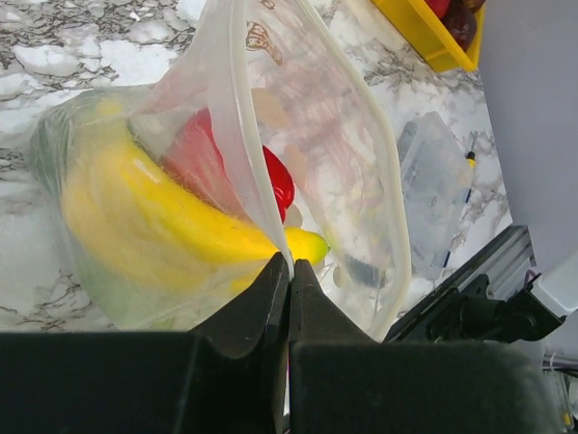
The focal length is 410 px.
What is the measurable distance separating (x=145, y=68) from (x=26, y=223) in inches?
6.20

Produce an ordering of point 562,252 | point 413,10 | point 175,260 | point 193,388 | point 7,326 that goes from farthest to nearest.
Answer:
point 562,252, point 413,10, point 7,326, point 175,260, point 193,388

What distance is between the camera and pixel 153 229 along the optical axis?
0.205 m

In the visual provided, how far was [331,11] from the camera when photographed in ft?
1.650

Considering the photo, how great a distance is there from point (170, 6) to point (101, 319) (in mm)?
275

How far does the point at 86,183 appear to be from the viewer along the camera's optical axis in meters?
0.219

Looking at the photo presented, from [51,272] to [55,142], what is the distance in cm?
9.3

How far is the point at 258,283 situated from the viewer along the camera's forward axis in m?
0.113

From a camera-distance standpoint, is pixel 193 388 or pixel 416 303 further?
pixel 416 303

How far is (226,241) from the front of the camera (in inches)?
7.75

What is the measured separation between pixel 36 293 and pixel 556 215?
84.7 cm

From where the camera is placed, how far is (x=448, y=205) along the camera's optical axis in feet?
1.909

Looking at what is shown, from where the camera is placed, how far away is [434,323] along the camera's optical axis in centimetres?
58.2

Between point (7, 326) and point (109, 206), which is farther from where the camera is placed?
point (7, 326)

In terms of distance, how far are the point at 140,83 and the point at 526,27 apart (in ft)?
2.273

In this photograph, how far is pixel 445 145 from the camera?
57.9 centimetres

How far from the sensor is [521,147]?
0.771 meters

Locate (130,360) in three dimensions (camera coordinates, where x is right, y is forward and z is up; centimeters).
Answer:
(-1.3, 3.3, -1.2)

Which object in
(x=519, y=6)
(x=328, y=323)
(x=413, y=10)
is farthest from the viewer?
(x=519, y=6)

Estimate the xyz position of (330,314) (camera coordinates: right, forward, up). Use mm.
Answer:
(9, 91, -22)

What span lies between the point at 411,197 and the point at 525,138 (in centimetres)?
37.4

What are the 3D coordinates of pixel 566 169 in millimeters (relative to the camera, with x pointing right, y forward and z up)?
(516, 728, 88)

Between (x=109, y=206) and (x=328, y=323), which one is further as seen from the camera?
(x=109, y=206)
